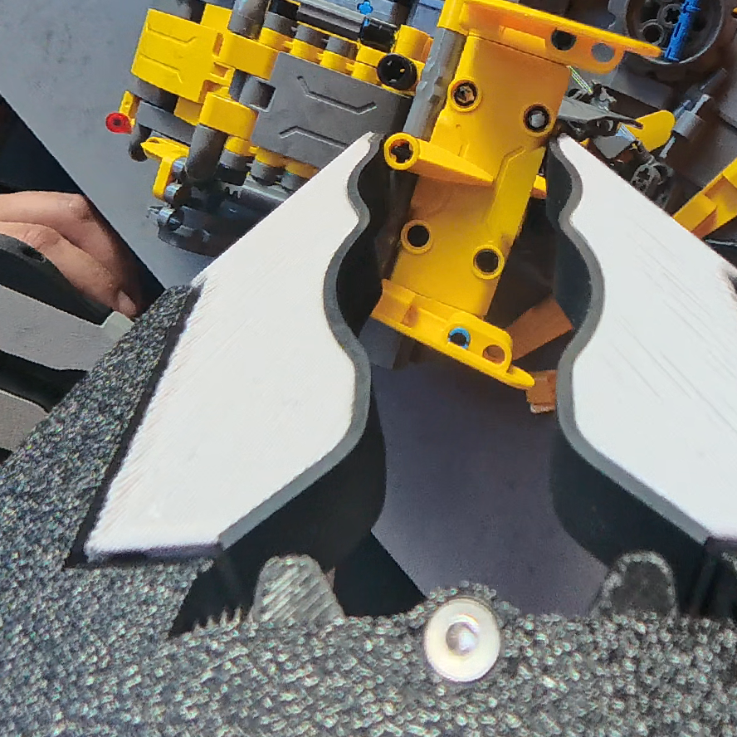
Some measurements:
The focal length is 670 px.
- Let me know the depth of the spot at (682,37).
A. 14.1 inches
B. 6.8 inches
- B
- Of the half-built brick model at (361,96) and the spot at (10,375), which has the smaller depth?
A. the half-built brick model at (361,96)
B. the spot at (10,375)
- A
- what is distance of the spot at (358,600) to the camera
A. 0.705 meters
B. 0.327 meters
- B
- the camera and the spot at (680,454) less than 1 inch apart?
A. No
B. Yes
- A
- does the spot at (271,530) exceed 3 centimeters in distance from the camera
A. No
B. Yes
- B
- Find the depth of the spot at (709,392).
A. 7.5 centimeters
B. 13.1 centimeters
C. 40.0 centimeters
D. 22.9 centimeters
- A
